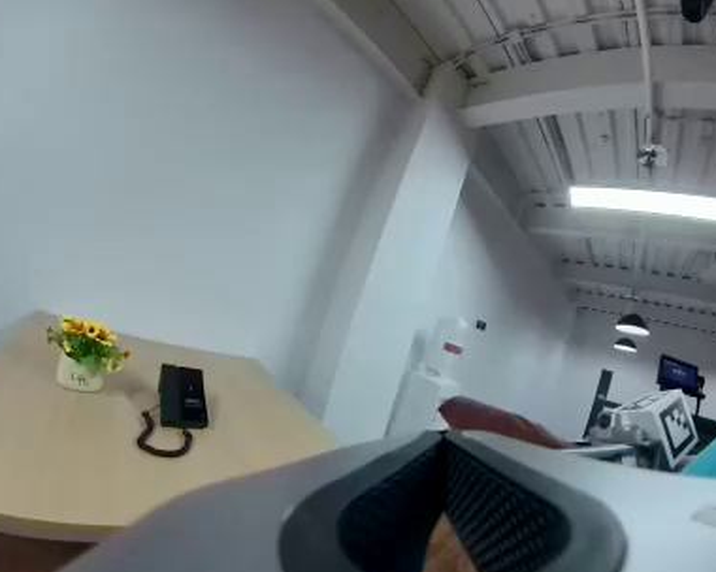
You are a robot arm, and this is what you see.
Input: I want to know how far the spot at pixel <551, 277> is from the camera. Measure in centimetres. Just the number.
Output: 372.8
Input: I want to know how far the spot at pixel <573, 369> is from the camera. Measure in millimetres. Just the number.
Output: 3872
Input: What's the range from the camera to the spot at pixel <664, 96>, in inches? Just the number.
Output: 33.8
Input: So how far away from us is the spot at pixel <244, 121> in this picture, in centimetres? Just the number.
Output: 120.1
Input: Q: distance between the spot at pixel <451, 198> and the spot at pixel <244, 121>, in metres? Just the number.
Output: 1.257
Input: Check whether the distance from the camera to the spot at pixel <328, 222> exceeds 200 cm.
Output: Nope.
